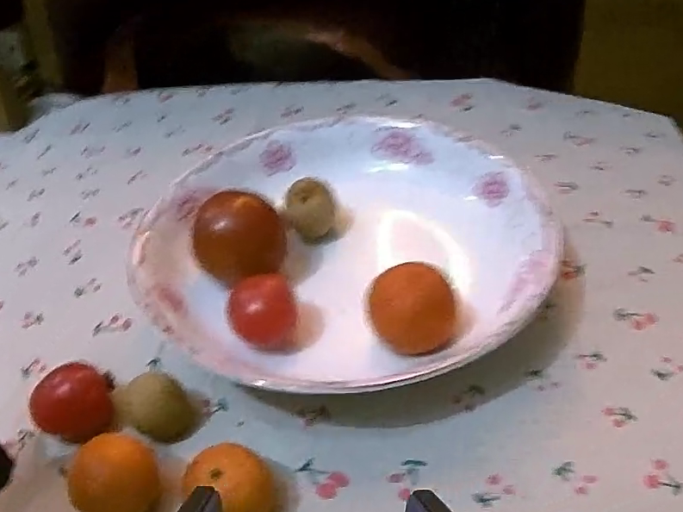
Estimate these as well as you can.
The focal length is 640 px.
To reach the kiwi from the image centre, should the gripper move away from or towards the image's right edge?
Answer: away from
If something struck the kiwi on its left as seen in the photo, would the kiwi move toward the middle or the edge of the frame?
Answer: the middle
